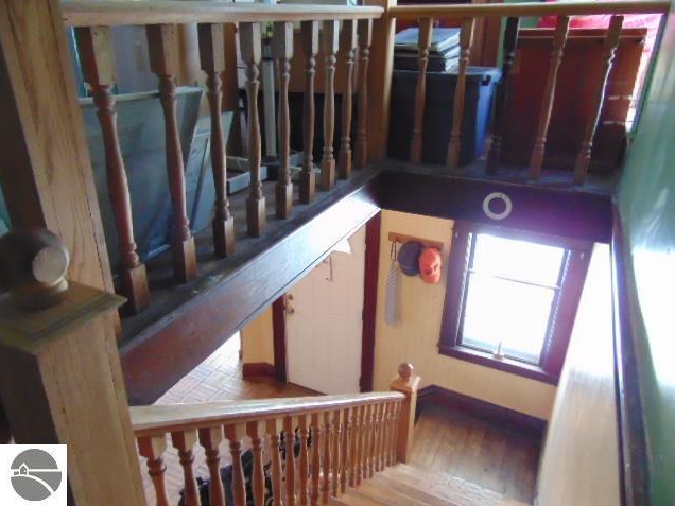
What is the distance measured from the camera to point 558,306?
385cm

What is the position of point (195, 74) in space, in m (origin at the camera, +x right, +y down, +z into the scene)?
(-0.58, -0.72, 1.99)

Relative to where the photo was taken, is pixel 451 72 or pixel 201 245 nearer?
pixel 201 245

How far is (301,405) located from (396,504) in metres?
1.38

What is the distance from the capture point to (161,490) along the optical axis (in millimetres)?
1284

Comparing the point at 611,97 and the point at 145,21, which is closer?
the point at 145,21

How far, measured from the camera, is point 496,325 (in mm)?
4266

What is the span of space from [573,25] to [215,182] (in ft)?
9.34

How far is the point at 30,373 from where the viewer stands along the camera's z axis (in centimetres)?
59

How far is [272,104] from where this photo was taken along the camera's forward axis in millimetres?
2200

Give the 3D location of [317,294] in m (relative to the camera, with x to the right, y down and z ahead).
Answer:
(-0.19, 0.41, 4.81)

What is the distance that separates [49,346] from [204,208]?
1.13 m

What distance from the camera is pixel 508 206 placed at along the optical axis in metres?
2.36

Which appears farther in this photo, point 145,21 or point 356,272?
point 356,272

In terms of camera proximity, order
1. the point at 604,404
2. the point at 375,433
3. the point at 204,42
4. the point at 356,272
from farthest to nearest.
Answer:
the point at 356,272, the point at 375,433, the point at 604,404, the point at 204,42

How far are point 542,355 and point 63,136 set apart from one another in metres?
4.03

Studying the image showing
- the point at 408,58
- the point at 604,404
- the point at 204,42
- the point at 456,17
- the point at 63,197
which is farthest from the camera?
the point at 408,58

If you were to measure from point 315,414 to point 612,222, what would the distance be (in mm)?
1494

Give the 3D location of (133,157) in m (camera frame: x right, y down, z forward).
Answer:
(-0.55, -0.26, 1.31)

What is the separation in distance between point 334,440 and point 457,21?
2878 mm

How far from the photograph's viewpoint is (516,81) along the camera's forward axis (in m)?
2.44

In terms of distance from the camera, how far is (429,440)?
4244 millimetres

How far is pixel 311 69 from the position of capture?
1694 mm
